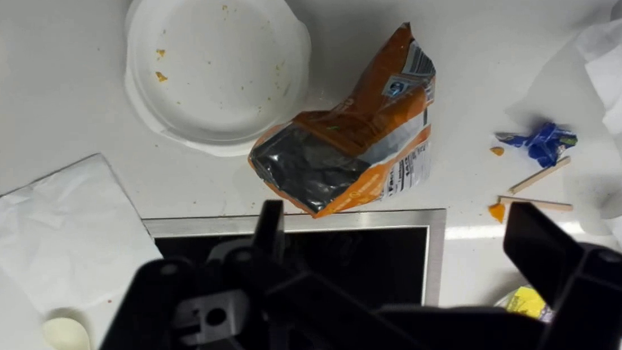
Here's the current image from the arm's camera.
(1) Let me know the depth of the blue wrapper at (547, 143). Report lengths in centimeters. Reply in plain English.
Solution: The range from the camera to the blue wrapper at (547, 143) is 37.5 cm.
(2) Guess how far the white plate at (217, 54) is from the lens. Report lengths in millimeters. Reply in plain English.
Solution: The z-distance from the camera to the white plate at (217, 54) is 334 mm.
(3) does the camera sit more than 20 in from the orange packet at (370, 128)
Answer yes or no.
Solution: no
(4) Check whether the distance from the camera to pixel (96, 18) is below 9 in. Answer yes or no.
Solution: no
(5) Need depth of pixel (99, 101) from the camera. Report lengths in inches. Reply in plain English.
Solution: Pixel (99, 101) sits 13.2 in from the camera.
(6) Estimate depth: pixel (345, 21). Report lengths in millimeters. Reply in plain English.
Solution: The distance between the lens and pixel (345, 21) is 337 mm.
